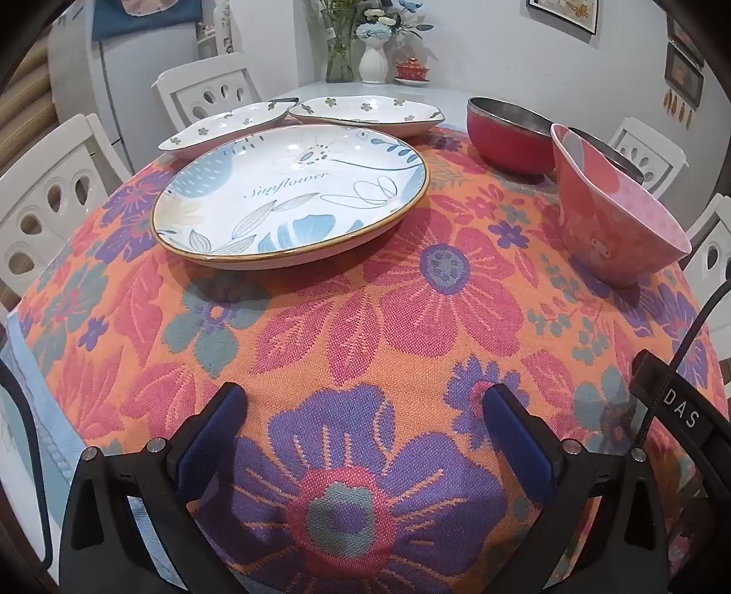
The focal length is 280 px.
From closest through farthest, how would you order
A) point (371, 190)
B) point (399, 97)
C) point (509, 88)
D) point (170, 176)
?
1. point (371, 190)
2. point (170, 176)
3. point (399, 97)
4. point (509, 88)

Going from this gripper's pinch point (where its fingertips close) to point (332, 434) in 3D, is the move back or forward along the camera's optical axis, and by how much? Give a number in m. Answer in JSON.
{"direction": "back", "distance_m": 0.033}

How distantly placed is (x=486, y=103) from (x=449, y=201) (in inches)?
7.22

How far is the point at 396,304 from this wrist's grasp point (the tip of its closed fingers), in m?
0.04

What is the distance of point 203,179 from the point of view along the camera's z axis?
0.645 ft

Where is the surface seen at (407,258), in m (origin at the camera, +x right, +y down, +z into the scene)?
(0.025, -0.026, 0.157)

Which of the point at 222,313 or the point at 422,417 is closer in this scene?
the point at 422,417

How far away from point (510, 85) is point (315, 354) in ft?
3.48

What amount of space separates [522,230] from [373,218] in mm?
114

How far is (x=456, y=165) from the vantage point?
242 mm

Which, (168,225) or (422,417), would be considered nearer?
(422,417)

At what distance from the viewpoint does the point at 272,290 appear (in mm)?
142

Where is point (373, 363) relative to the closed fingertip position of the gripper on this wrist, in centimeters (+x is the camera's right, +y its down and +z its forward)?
(0.5, -1.0, -1.3)

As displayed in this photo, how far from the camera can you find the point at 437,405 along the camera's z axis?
10.5 centimetres

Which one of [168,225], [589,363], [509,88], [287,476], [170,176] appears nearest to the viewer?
[287,476]

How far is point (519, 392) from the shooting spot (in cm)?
10.7

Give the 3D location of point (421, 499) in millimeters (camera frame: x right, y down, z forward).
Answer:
(21, 70, 82)

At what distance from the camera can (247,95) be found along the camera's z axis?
585mm

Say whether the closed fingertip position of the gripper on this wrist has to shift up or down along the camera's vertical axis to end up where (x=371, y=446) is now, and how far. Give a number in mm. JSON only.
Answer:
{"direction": "down", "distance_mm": 18}

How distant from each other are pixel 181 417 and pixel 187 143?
0.39 metres

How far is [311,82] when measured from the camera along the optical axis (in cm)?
72.8

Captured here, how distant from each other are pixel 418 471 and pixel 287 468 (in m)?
0.05

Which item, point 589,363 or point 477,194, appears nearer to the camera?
point 589,363

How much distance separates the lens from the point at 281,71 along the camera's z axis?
63.3 centimetres

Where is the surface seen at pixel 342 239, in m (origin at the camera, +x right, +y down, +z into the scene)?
(-0.009, -0.029, 0.121)

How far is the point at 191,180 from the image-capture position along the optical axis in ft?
0.62

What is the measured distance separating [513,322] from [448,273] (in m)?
0.05
